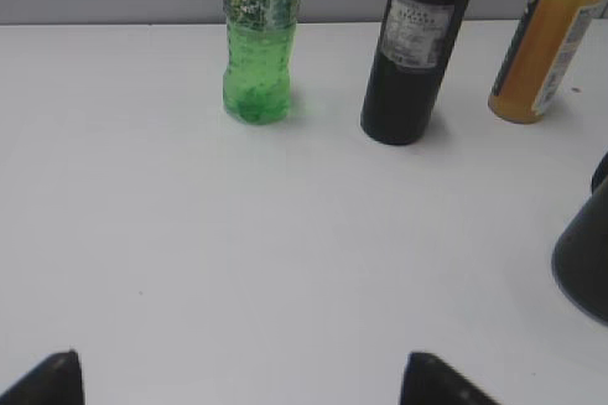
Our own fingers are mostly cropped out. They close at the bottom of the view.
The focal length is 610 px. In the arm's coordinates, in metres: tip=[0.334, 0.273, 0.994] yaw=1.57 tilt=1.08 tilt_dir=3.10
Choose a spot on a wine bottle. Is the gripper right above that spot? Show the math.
Wine bottle: at (416, 50)
Where the gripper would land: below the picture
Offset right in the picture: about 0.141 m
Offset up in the picture: about 0.343 m
Picture right, in the arm's axes = (cos(yaw), sin(yaw)) = (cos(1.57), sin(1.57)) = (0.001, 1.000)
Picture up, in the arm's axes = (-sin(yaw), cos(yaw)) = (-1.000, 0.001)
Move = offset right * picture right + offset up * picture up = 0.141 * (0.001, 1.000) + 0.343 * (-1.000, 0.001) = (-0.343, 0.141) m
Target = tip + move = (0.334, 0.273) + (-0.343, 0.141) = (-0.009, 0.414) m
Length of the move = sqrt((-0.343)^2 + 0.141^2) = 0.371 m
Lined up (within 0.02 m)? 0.371 >= 0.02, so no
